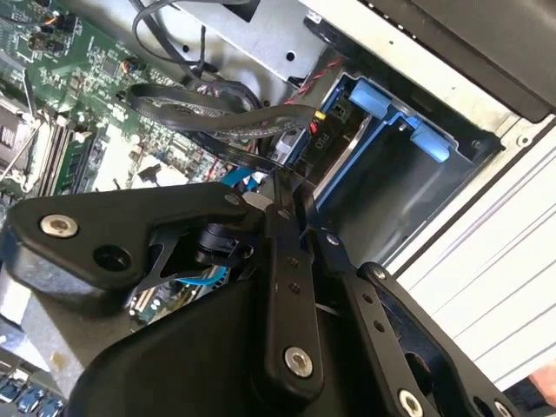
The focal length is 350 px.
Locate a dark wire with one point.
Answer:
(218, 122)

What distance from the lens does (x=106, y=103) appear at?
30.9 cm

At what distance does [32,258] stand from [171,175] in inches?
10.59

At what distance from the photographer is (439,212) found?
149 millimetres

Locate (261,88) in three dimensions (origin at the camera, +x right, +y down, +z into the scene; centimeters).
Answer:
(-1.2, -9.9, 28.8)

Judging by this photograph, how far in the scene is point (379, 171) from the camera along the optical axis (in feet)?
0.874

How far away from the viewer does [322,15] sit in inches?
4.76

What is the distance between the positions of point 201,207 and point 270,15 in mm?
135

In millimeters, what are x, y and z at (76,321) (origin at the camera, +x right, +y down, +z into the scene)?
(-39, 23, 67)

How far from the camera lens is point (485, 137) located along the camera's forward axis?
0.443ft

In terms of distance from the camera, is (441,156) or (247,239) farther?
(441,156)

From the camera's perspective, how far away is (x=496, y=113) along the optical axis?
4.90 inches

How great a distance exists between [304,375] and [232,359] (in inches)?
0.59

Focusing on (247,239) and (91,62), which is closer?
(247,239)

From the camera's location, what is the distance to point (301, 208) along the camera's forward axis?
144 mm

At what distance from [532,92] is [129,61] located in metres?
0.276

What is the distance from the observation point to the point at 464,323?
1.171ft

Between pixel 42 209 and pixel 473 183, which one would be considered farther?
pixel 473 183
